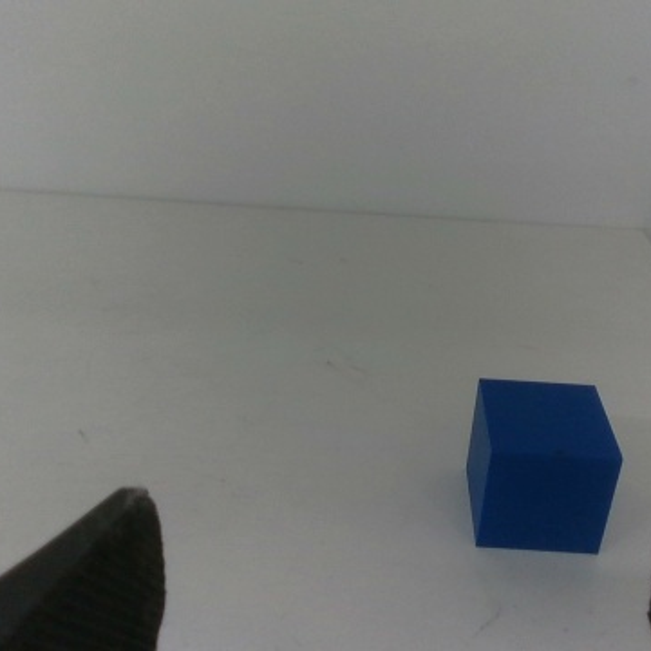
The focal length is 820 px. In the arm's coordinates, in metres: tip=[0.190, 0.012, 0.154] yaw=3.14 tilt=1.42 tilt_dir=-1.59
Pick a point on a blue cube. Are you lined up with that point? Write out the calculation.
Blue cube: at (545, 460)
Spot straight below the gripper: below the image
Error right in the image ≈ 0.069 m
Error up in the image ≈ 0.162 m
Image right, in the arm's axes = (cos(yaw), sin(yaw)) = (cos(3.14), sin(3.14)) = (-1.000, 0.002)
Image up, in the arm's axes = (-sin(yaw), cos(yaw)) = (-0.002, -1.000)
Move = error right × image right + error up × image up = 0.069 × (-1.000, 0.002) + 0.162 × (-0.002, -1.000) = (-0.069, -0.162) m
Target = tip + move = (0.190, 0.012) + (-0.069, -0.162) = (0.121, -0.150) m
Length of the move = √((-0.069)² + (-0.162)²) = 0.176 m
Lined up (within 0.02 m)? 0.176 ≥ 0.02, so no
